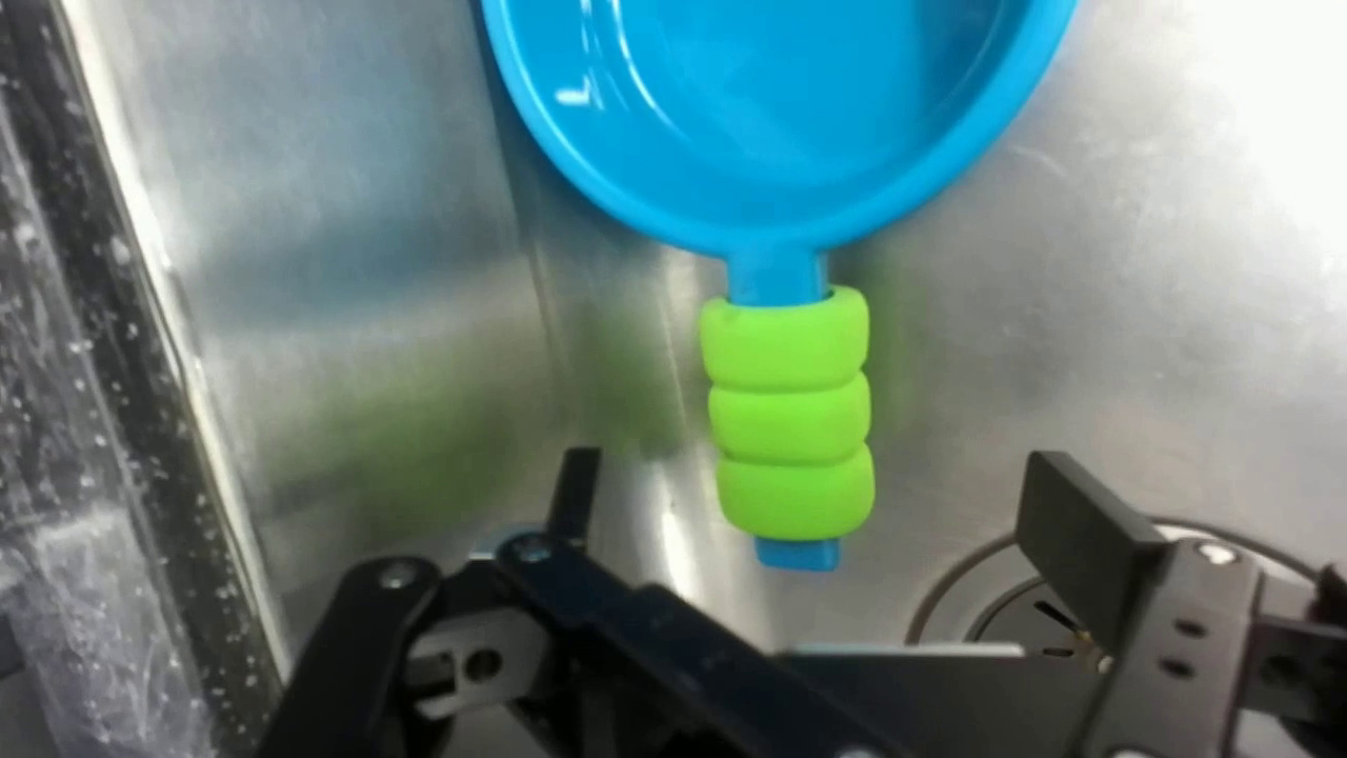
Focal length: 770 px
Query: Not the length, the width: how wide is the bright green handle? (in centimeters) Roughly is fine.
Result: 3 cm.
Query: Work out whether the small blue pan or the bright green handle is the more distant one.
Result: The small blue pan.
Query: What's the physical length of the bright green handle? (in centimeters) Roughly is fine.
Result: 5 cm.
